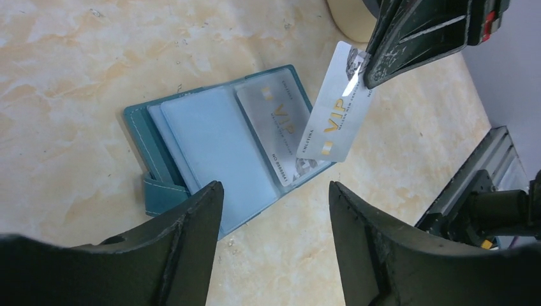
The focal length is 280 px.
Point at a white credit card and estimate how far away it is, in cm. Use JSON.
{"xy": [344, 97], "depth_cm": 20.2}
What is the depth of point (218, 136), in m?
0.197
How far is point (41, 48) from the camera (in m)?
0.158
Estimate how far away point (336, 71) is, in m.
0.189
